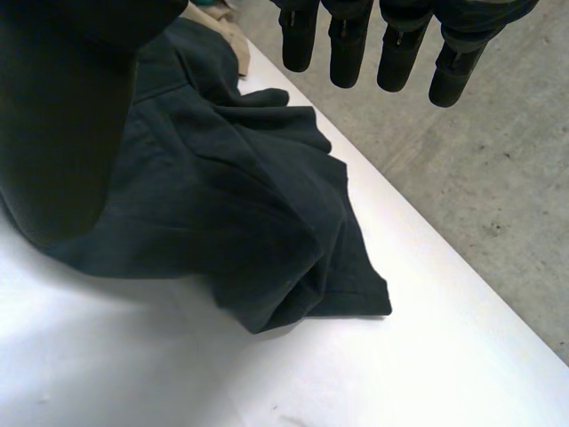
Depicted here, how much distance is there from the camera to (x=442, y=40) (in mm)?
605

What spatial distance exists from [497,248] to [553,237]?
0.254 ft

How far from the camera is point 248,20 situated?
858 mm

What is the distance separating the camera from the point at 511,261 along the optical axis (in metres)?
0.570

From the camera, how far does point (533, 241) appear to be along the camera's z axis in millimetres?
549

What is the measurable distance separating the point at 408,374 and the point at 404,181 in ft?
1.407

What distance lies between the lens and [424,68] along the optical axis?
0.626 m

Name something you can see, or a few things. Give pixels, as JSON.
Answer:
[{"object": "shirt", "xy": [232, 205]}]

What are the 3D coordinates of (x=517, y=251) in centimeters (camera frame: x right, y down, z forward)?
(38.4, 6.6, 56.3)

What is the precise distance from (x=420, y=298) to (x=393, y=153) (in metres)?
0.339

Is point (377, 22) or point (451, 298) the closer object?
point (451, 298)

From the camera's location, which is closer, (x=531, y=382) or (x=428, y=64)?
(x=531, y=382)

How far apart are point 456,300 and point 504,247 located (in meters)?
0.173

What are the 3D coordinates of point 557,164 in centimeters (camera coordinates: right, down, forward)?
(41.7, -7.0, 52.3)

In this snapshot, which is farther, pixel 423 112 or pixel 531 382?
pixel 423 112

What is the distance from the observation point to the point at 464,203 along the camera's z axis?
0.607 meters

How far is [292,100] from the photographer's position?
69.9 centimetres

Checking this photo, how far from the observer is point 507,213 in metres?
0.569
